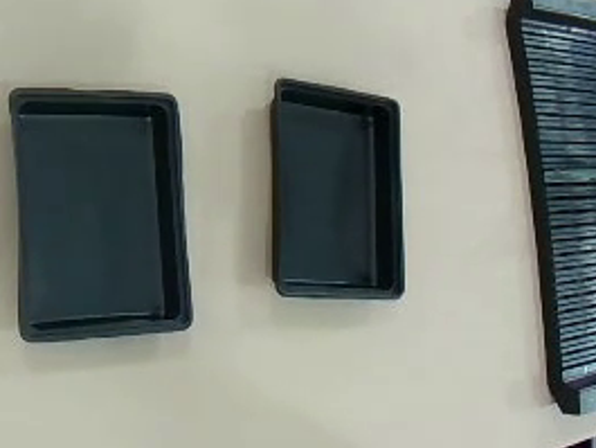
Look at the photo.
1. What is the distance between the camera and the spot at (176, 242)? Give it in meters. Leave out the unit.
0.636
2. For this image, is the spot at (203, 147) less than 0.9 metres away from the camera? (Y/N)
Y
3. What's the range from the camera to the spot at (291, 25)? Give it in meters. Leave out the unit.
0.747
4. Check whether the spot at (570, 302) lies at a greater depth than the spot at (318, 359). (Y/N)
Y
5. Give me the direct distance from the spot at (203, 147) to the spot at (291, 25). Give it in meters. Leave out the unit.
0.155
